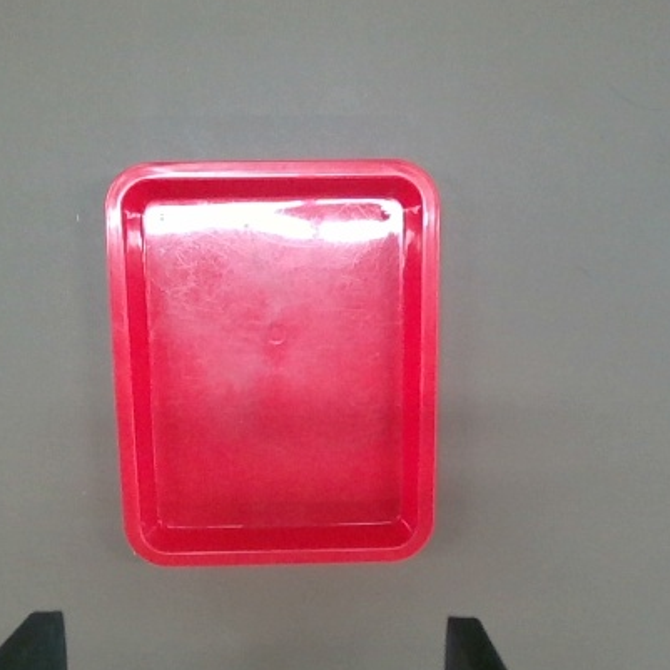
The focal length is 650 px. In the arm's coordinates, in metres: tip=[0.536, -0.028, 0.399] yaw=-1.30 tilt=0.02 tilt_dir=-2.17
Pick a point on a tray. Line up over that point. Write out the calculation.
Tray: pixel (273, 284)
Going straight down, the gripper lands at: (282, 404)
Error right in the image: about -0.007 m
Error up in the image: about 0.103 m
Image right, in the arm's axes = (cos(yaw), sin(yaw)) = (cos(-1.30), sin(-1.30)) = (0.267, -0.964)
Image up, in the arm's axes = (-sin(yaw), cos(yaw)) = (0.964, 0.267)
Move = error right * image right + error up * image up = -0.007 * (0.267, -0.964) + 0.103 * (0.964, 0.267) = (0.097, 0.034) m
Goal = tip + move = (0.536, -0.028) + (0.097, 0.034) = (0.633, 0.006) m
Length of the move = sqrt(0.097^2 + 0.034^2) = 0.103 m
Already lined up (within 0.02 m)? 0.103 >= 0.02, so no
